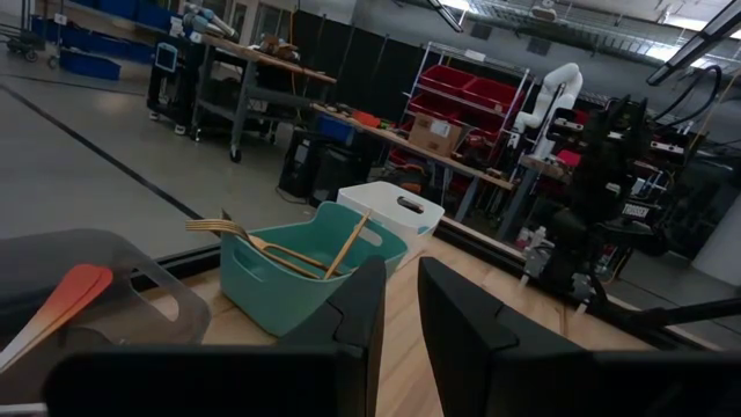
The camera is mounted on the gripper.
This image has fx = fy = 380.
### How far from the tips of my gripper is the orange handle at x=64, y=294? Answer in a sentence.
The gap from the gripper tips to the orange handle at x=64, y=294 is around 26.9 cm.

